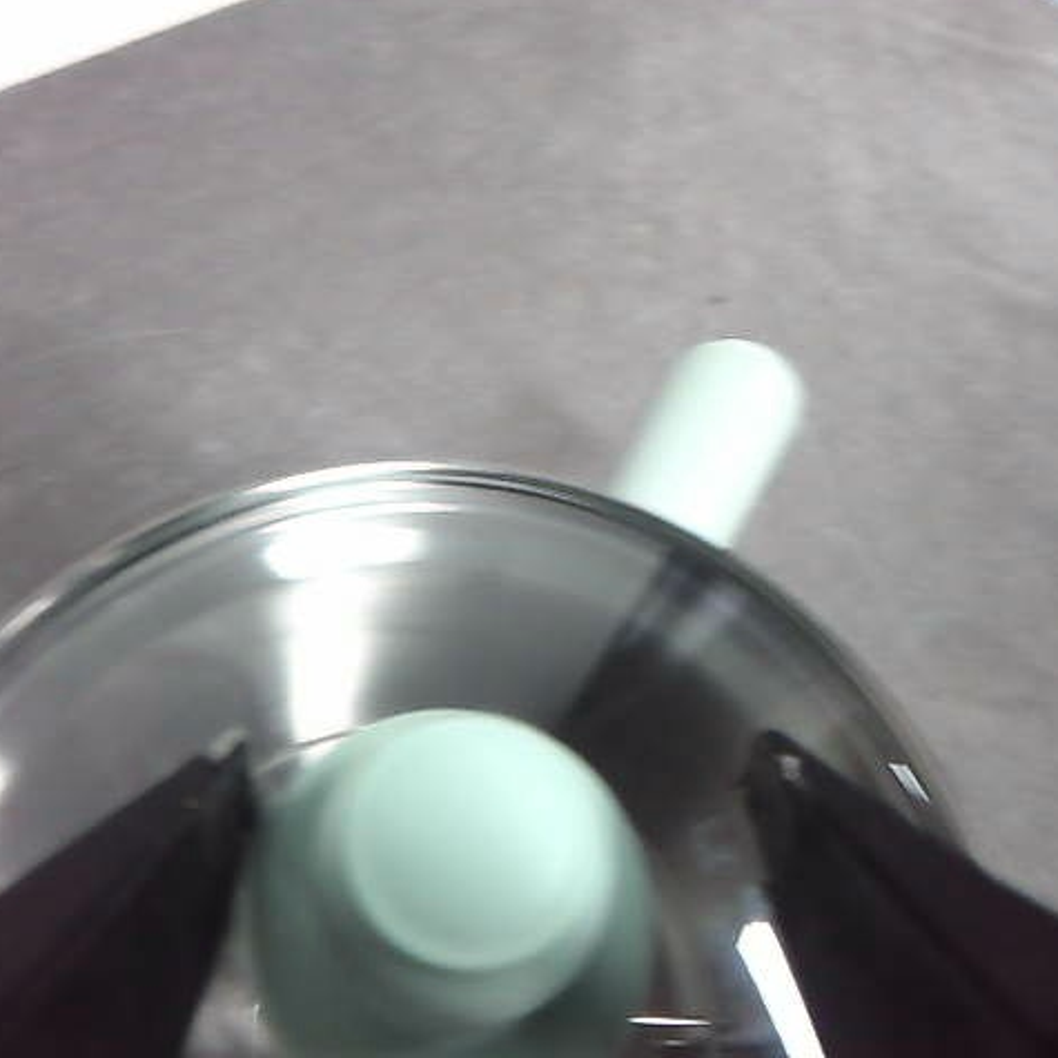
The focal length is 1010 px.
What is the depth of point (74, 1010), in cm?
8.2
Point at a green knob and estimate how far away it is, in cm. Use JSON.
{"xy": [453, 869], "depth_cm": 10.1}
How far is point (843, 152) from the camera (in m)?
0.49
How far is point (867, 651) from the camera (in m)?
0.34
